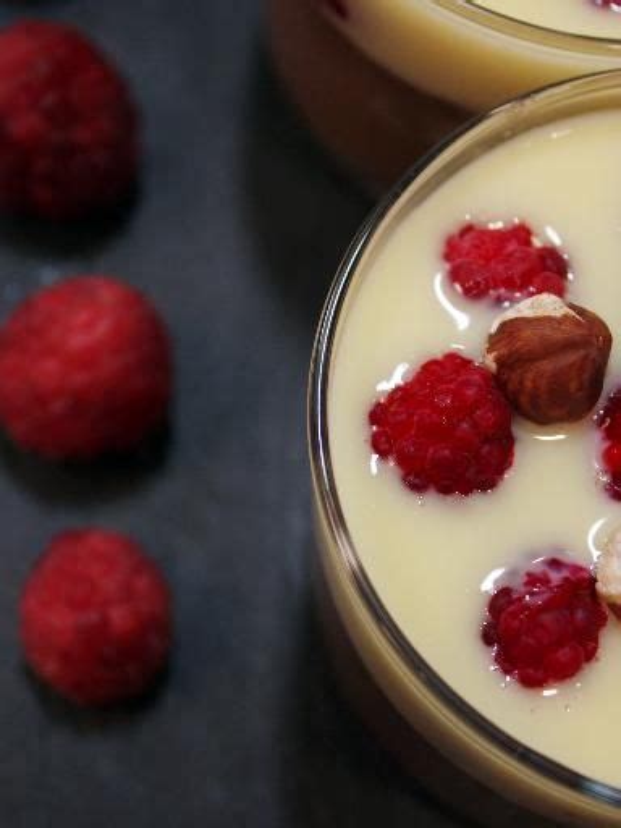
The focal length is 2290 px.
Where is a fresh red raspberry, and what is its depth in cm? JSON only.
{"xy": [96, 616], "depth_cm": 27.4}
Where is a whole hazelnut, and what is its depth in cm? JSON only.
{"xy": [549, 358], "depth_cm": 23.3}
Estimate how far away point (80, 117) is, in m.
0.29
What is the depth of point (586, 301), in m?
0.24
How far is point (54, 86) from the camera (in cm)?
29.1
